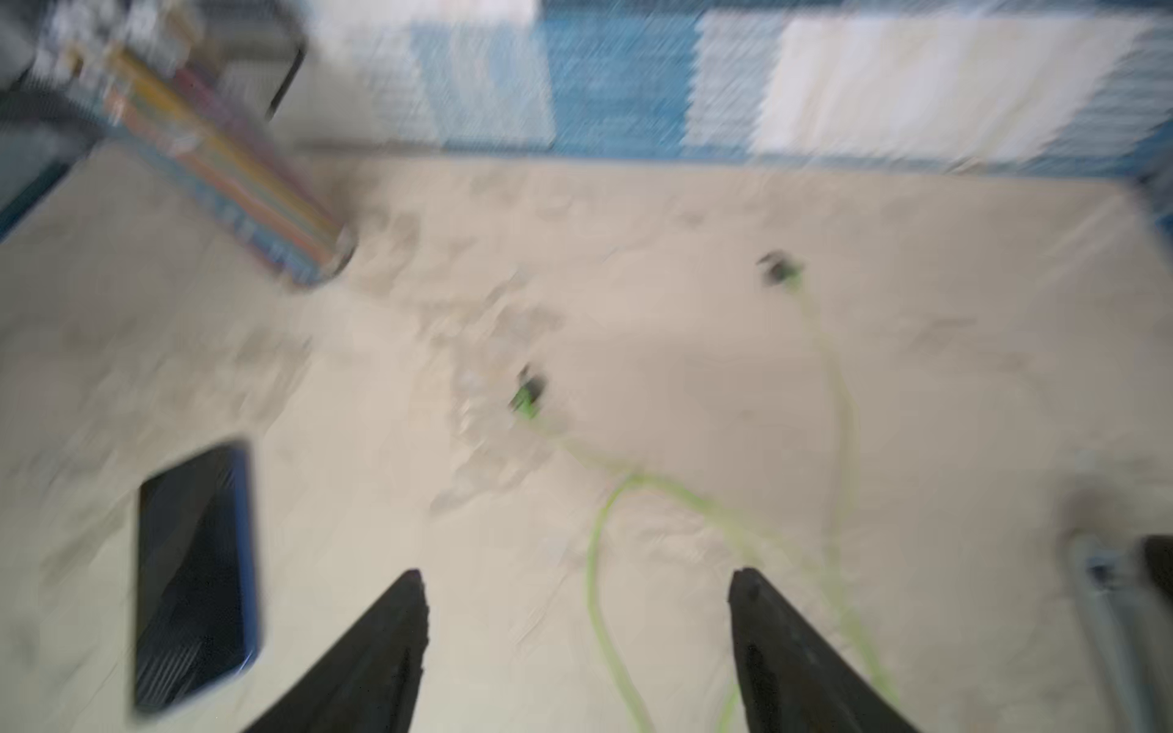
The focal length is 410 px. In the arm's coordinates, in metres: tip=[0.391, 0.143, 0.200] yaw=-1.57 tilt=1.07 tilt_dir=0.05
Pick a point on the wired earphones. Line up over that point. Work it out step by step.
Wired earphones: at (591, 572)
Where the gripper would land: (604, 641)
Error right in the image ≈ -0.007 m
Error up in the image ≈ 0.034 m
Image right, in the arm's axes = (cos(yaw), sin(yaw)) = (cos(-1.57), sin(-1.57)) = (0.001, -1.000)
Image up, in the arm's axes = (-sin(yaw), cos(yaw)) = (1.000, 0.001)
Move = error right × image right + error up × image up = -0.007 × (0.001, -1.000) + 0.034 × (1.000, 0.001) = (0.034, 0.007) m
New position = tip + move = (0.391, 0.143) + (0.034, 0.007) = (0.425, 0.150) m
Length of the move = √(0.034² + 0.007²) = 0.035 m
Lined up to begin with (within 0.02 m)? 0.035 ≥ 0.02, so no
